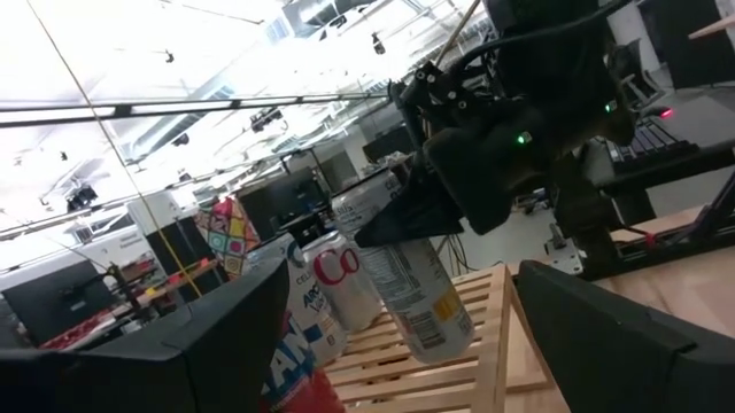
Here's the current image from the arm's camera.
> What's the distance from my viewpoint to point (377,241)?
10.5 inches
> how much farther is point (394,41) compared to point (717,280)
177.9 inches
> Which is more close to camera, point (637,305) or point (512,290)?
point (637,305)
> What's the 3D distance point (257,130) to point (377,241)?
211.8 inches
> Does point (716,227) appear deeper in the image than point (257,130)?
no
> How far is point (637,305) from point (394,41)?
214.9 inches
